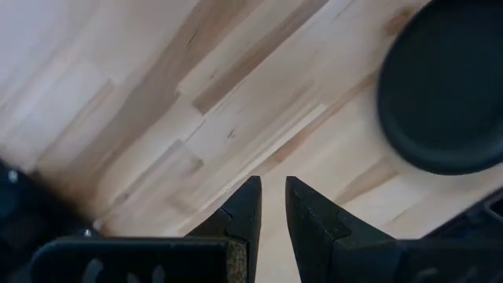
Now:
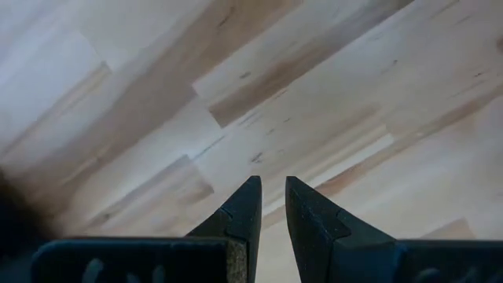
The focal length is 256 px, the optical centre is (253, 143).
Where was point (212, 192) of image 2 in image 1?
[203, 164]
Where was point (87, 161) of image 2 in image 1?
[106, 155]
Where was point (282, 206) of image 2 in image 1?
[256, 166]
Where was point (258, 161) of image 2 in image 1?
[232, 136]
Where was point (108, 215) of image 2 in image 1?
[127, 195]
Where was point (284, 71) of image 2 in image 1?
[240, 67]
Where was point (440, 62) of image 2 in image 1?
[347, 47]
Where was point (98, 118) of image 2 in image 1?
[110, 121]
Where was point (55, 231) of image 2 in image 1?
[87, 214]
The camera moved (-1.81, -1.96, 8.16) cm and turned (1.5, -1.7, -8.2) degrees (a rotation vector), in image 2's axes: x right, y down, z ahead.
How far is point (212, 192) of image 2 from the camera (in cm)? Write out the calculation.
Match in image 1: (203, 164)
Lens distortion: small
With the camera's turn undone = (203, 164) rotated by (-1.5, 1.7, 8.2) degrees = (208, 164)
Shift in y = 164 - 192 = -28 px
Pixels from centre = 164 - 143 = 21 px
Depth = (focal length × move down - pixels from centre × move ahead) / shift = (256 × (-1.96) - 21 × 8.16) / (-28) = (-501.76 - 171.36) / (-28) = -673.12 / (-28) = 24.0 cm
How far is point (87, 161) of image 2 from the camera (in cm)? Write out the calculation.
Match in image 1: (106, 155)
Lens distortion: small
With the camera's turn undone = (106, 155) rotated by (-1.5, 1.7, 8.2) degrees = (115, 141)
Shift in x = 115 - 87 = 28 px
Pixels from centre = 115 - 253 = -138 px
Depth = (focal length × move right - pixels from centre × move ahead) / shift = (256 × (-1.81) - (-138) × 8.16) / 28 = (-463.36 - (-1126.08)) / 28 = 662.72 / 28 = 23.7 cm
